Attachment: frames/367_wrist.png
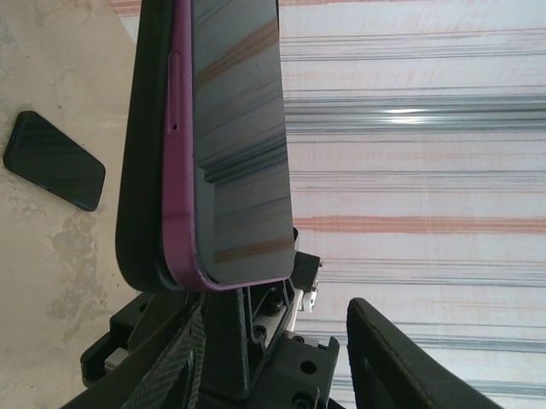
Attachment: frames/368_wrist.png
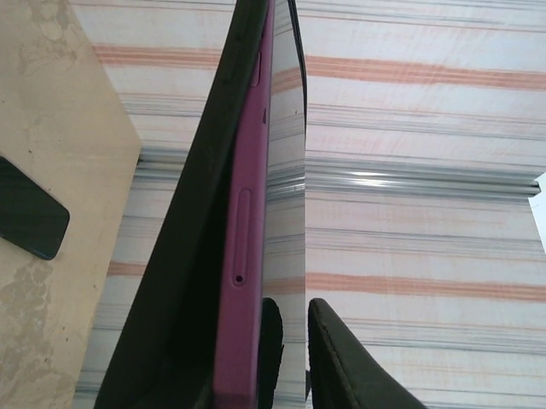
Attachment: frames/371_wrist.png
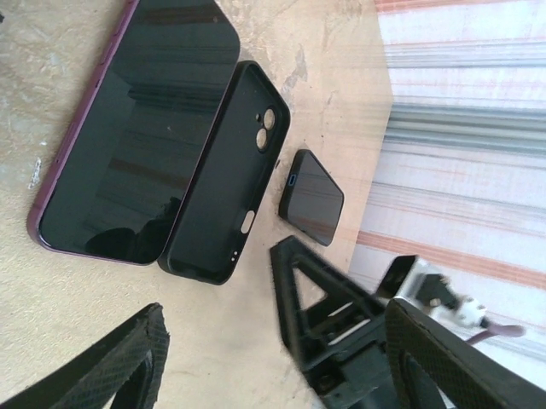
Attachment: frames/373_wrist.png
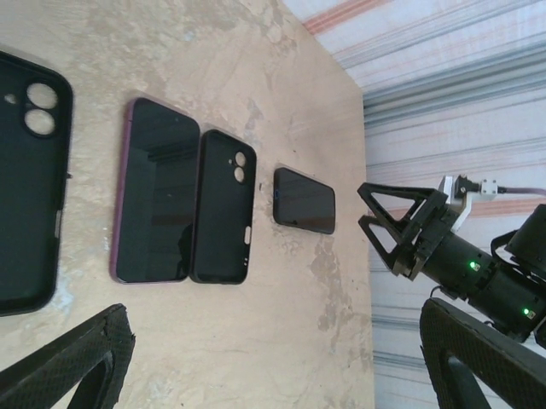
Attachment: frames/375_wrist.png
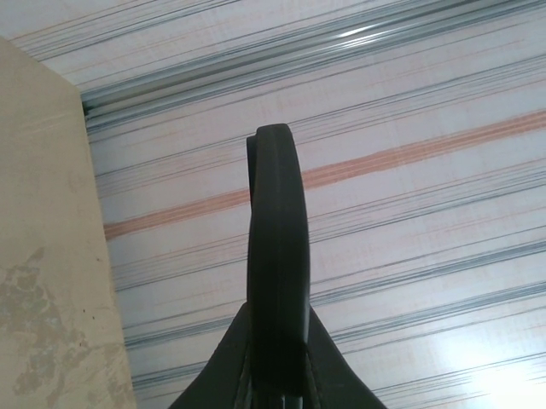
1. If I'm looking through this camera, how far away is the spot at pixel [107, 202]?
26.6 in
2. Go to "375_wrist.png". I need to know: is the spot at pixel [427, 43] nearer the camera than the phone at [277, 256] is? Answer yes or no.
no
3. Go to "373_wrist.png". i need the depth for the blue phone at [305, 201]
18.1 in
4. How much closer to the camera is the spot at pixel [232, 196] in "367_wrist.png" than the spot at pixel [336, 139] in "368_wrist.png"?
24.1 in
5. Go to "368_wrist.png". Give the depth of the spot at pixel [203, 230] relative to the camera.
2.8 in
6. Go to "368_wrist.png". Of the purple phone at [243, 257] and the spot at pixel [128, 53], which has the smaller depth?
the purple phone at [243, 257]
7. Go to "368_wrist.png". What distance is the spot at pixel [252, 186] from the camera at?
3.1 in
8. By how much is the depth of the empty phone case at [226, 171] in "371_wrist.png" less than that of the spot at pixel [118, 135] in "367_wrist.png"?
12.6 in
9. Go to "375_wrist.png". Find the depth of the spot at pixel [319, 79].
26.2 in
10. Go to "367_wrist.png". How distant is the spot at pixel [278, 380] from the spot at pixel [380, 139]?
27.8 in
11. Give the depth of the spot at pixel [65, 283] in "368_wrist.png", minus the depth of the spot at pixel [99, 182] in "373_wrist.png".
10.0 in
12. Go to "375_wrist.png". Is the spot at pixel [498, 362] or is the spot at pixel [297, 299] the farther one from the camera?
the spot at pixel [498, 362]
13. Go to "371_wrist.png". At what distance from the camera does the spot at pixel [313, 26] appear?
12.1 in
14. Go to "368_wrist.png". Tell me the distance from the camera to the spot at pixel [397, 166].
30.6 in
